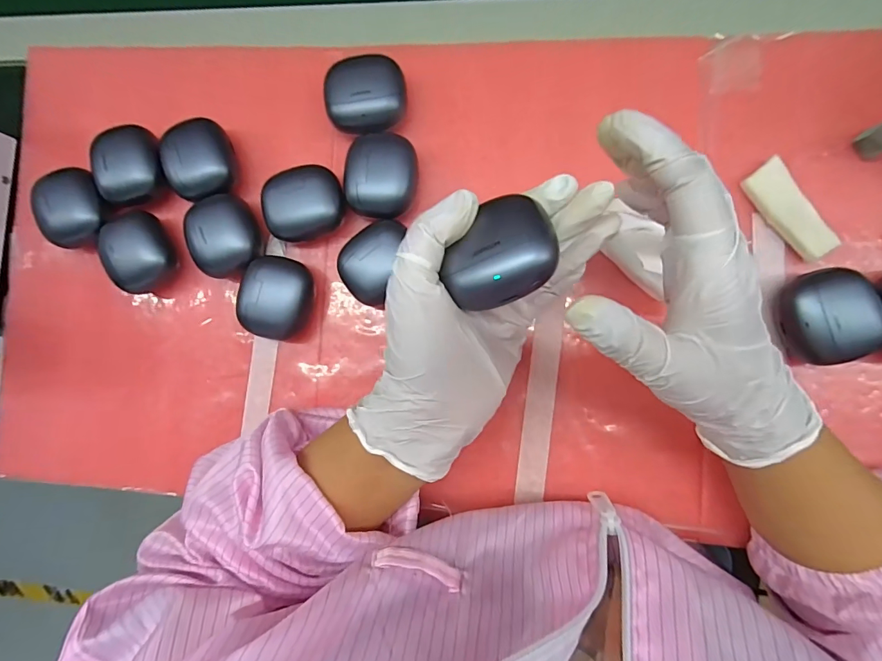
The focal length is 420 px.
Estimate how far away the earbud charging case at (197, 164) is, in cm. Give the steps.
Edges: (197, 117), (196, 200)
Actual span ≈ 6.1 cm
Span in pixels = √((197 - 196)² + (200 - 117)²) = 83 px
Distance from the camera = focal length · actual span / span in pixels = 420 · 6.1 / 83 = 30.9 cm
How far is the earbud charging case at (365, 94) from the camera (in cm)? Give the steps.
Edges: (323, 94), (406, 94)
Actual span ≈ 5.8 cm
Span in pixels = 406 - 323 = 83 px
Distance from the camera = focal length · actual span / span in pixels = 420 · 5.8 / 83 = 29.3 cm
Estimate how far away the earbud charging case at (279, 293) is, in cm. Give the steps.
Edges: (275, 255), (275, 340)
Actual span ≈ 6.1 cm
Span in pixels = 340 - 255 = 85 px
Distance from the camera = focal length · actual span / span in pixels = 420 · 6.1 / 85 = 30.1 cm
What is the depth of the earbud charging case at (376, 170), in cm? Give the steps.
Edges: (383, 132), (383, 219)
Actual span ≈ 6.0 cm
Span in pixels = 219 - 132 = 87 px
Distance from the camera = focal length · actual span / span in pixels = 420 · 6.0 / 87 = 29.0 cm
